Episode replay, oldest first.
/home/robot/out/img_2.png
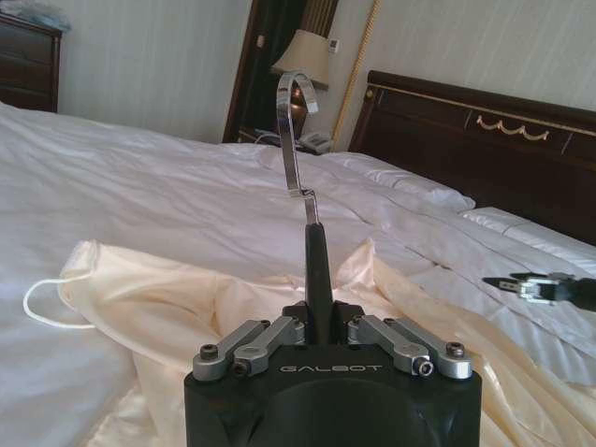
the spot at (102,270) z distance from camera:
449 millimetres
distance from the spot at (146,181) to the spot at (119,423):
707 millimetres
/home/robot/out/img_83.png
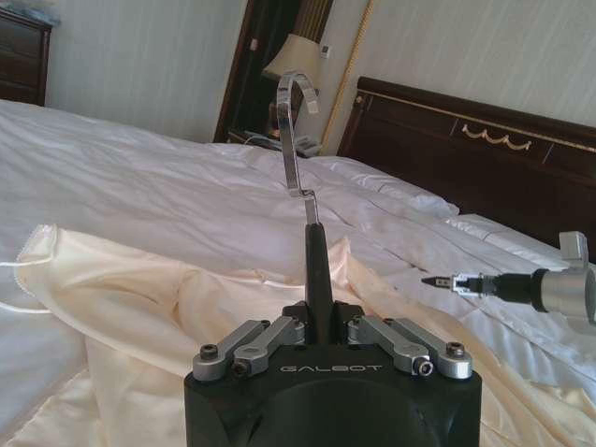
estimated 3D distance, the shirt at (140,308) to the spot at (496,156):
1901 millimetres
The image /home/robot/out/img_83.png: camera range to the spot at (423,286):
840 millimetres
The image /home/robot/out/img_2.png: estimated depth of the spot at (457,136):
2017 millimetres
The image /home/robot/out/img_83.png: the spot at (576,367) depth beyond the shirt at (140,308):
266 millimetres
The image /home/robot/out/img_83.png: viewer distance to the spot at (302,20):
2950 millimetres
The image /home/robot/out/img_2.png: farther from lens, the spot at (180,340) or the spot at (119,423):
the spot at (180,340)
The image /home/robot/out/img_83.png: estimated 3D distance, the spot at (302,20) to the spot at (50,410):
3206 millimetres
